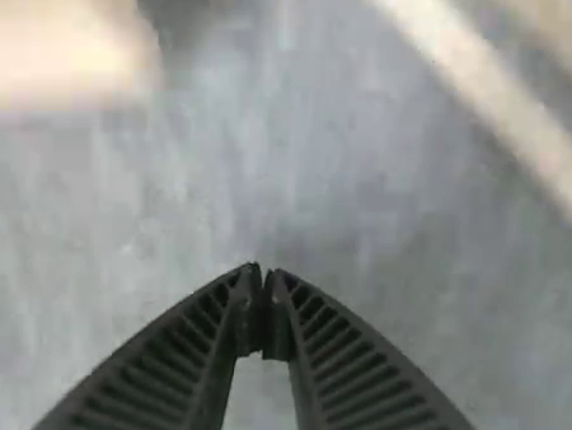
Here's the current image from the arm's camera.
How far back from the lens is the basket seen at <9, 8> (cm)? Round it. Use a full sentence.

From the viewpoint of this photo, the basket seen at <9, 8> is 16 cm away.

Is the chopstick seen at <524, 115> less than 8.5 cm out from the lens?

No

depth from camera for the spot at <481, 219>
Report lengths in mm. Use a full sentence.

The spot at <481, 219> lies at roughly 153 mm from the camera.

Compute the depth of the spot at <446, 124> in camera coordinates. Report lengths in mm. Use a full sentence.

From where the picture was taken, the spot at <446, 124> is about 153 mm away.

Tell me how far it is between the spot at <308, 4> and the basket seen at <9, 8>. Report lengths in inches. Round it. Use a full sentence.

The spot at <308, 4> and the basket seen at <9, 8> sit about 3 in from each other.

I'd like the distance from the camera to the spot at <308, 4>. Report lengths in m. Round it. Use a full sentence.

The camera is separated from the spot at <308, 4> by 0.15 m.

